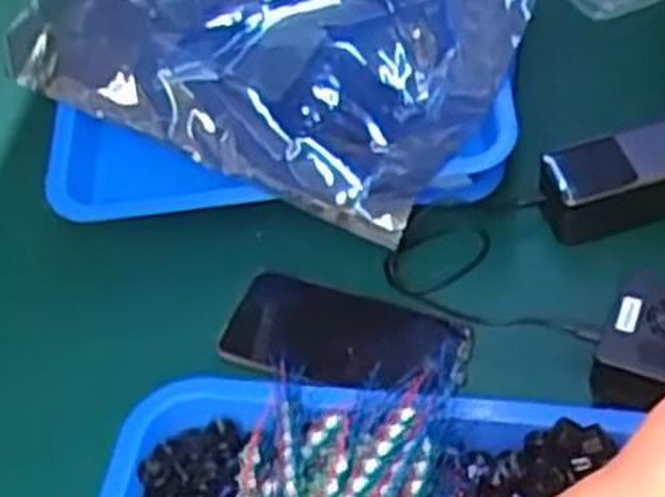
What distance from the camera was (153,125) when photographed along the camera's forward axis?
720 mm

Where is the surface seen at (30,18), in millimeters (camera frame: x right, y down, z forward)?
(-226, -172, 768)

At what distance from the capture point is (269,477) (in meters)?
0.568

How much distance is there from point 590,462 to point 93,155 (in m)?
0.400

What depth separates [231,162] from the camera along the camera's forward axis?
2.279 ft

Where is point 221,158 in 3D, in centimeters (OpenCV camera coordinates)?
(-7.6, -6.3, 69.9)

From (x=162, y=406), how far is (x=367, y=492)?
0.510ft

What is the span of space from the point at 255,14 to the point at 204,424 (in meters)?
0.288

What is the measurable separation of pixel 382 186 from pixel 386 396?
142mm

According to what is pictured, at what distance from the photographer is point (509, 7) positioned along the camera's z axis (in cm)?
70.0

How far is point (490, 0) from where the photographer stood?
0.714 m

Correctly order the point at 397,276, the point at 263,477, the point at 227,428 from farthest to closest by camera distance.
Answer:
1. the point at 397,276
2. the point at 227,428
3. the point at 263,477

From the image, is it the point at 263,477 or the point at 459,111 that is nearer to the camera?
the point at 263,477

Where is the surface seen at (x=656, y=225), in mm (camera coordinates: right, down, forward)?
(235, -17, 706)

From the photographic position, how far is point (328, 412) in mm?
602

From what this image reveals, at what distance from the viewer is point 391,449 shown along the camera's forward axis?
557 mm

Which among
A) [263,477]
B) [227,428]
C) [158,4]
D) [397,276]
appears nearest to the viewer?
[263,477]

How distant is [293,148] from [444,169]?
0.336 ft

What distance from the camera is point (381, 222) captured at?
64.7 cm

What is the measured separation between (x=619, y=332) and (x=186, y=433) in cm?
28.2

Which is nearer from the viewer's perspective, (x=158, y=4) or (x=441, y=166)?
(x=441, y=166)

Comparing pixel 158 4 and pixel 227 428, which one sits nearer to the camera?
pixel 227 428

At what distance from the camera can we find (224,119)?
0.712m
